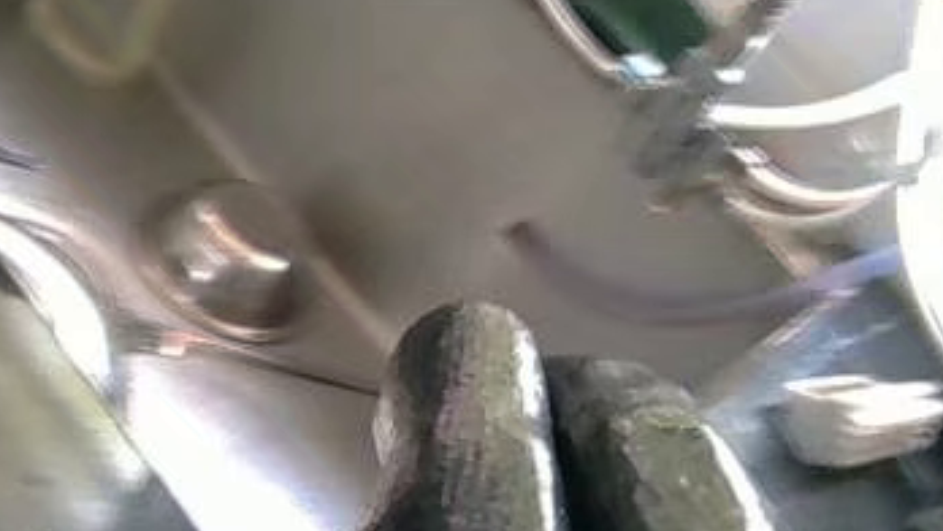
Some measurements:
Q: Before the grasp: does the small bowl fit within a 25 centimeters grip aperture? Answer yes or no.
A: yes
